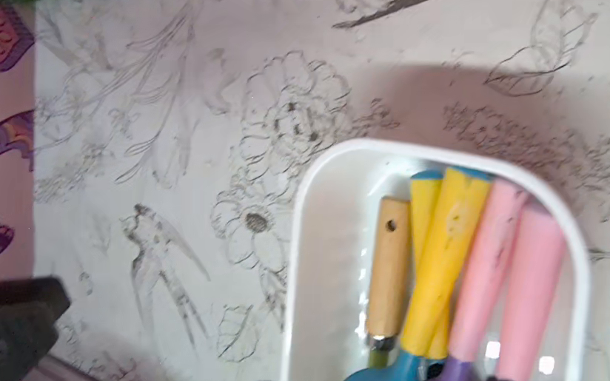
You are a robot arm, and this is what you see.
Behind pixel (576, 156), at a greater camera distance, sits pixel (247, 263), by 16 centimetres.
The distance from the camera to pixel (602, 262) is 26 centimetres.
Taking pixel (509, 260) as the reference, pixel (390, 63) is farther away by 6 centimetres.
The estimated depth of pixel (466, 13) from the camera is 29 centimetres.
A string stretched from pixel (509, 260) to pixel (29, 257) would measure 63 centimetres.
